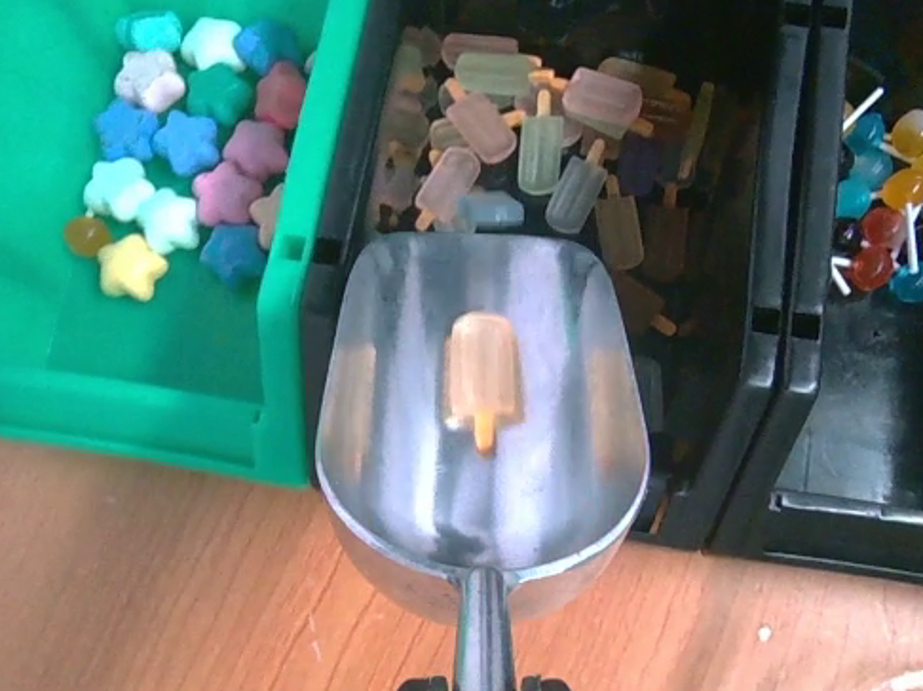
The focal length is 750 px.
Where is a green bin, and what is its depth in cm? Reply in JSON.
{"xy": [109, 407], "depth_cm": 22.4}
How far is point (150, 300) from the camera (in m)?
0.269
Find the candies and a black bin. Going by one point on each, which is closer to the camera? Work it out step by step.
Candies: pixel (194, 131), depth ≈ 26.6 cm
Black bin: pixel (745, 511), depth ≈ 20.6 cm
Compare the depths: 20.6 < 26.6
Closer: black bin
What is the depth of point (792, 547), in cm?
21.2
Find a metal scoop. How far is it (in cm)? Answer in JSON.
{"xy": [481, 473], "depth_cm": 13.6}
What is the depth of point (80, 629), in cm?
25.0
